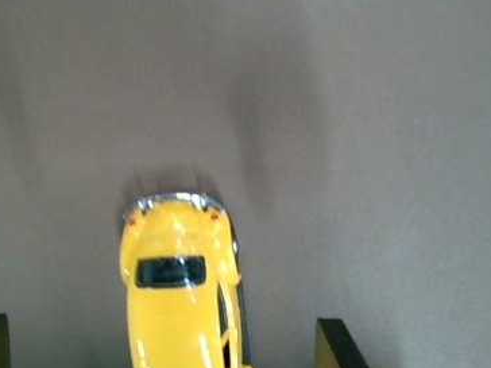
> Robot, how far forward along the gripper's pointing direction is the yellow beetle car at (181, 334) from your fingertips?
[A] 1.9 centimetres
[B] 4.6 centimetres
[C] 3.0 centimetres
[A]
